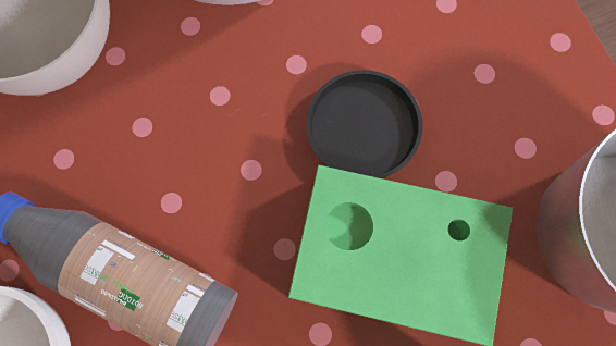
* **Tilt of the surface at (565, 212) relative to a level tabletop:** 83°
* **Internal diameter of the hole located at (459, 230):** 1.3 cm
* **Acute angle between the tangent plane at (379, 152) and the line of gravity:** 90°
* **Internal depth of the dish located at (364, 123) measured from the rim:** 0.9 cm
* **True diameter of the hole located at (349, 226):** 2.9 cm
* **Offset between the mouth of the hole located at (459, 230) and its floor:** 1.8 cm
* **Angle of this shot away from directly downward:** 14°
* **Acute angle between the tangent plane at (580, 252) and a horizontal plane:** 83°
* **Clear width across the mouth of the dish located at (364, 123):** 7.2 cm
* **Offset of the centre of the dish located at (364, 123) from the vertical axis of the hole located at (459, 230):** 8.9 cm
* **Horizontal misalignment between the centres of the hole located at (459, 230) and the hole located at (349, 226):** 6.5 cm
